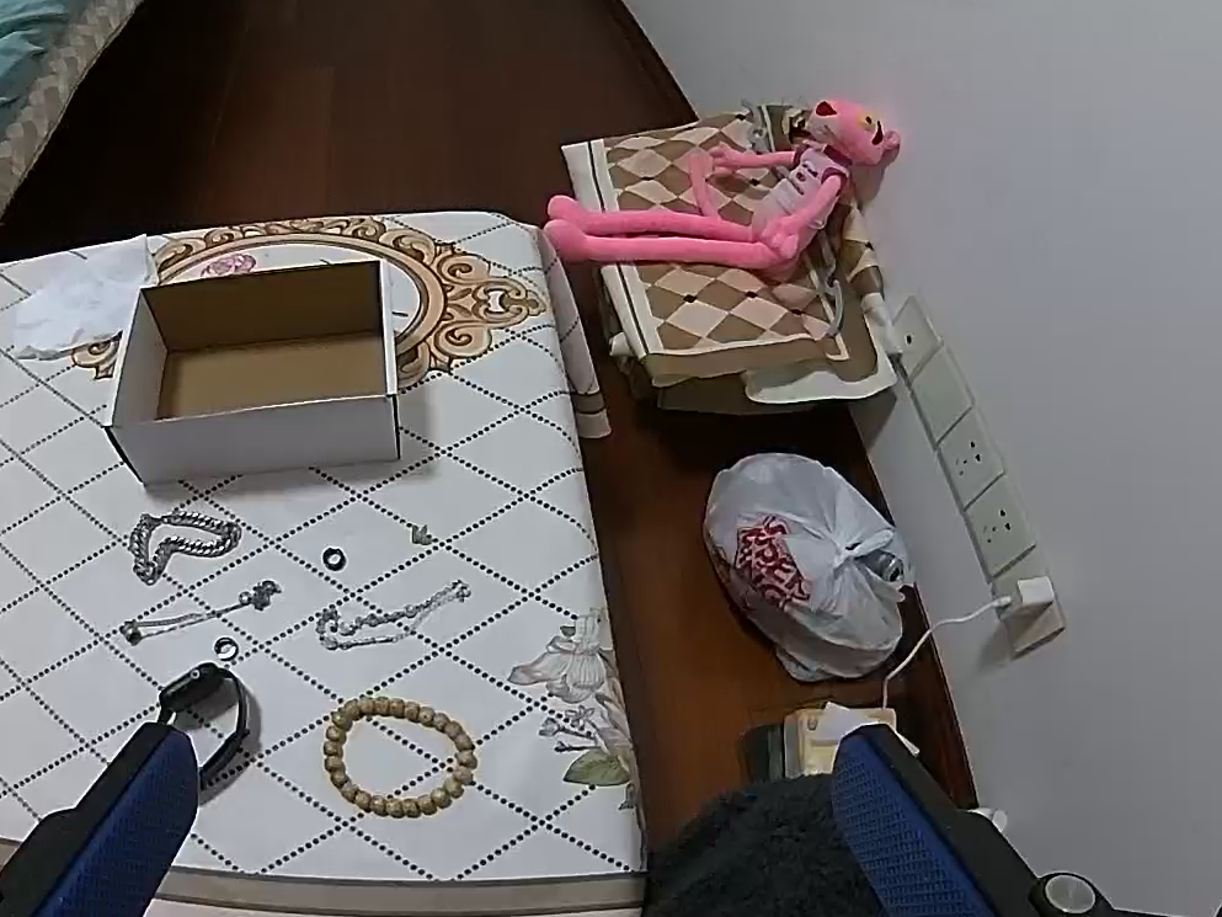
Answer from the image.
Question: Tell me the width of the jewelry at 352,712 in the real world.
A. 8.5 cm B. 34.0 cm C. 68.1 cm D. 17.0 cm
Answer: A. 8.5 cm

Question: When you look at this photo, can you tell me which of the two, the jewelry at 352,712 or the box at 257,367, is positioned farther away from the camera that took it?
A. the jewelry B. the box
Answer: B. the box

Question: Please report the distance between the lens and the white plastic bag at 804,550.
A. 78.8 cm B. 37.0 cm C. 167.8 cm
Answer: A. 78.8 cm

